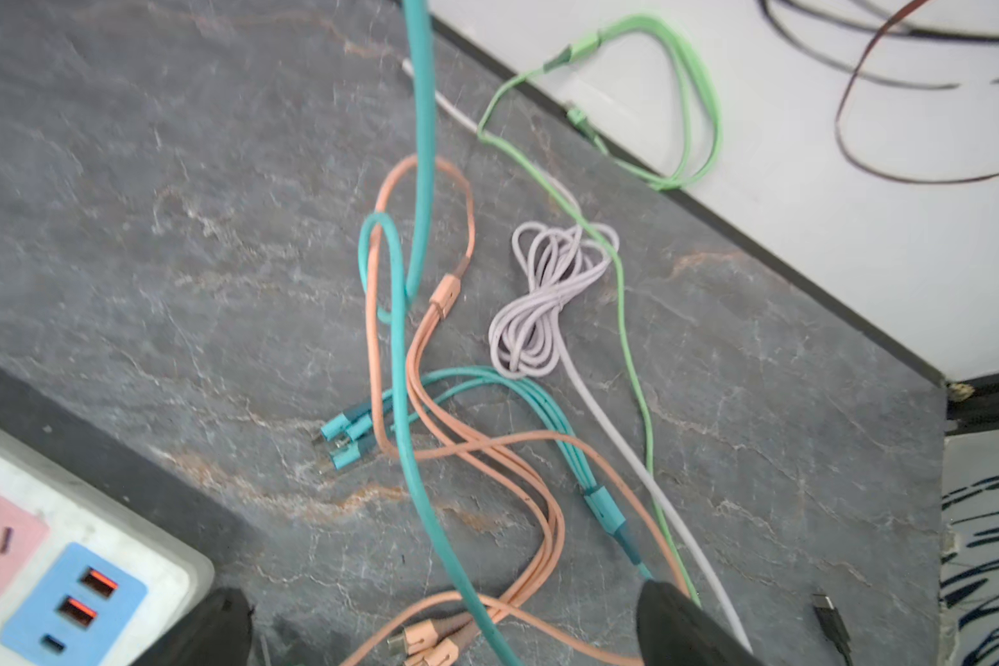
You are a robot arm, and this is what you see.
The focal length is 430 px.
How much approach distance remains between the fingertips and the pastel power strip in centimetres? Round it.
approximately 4 centimeters
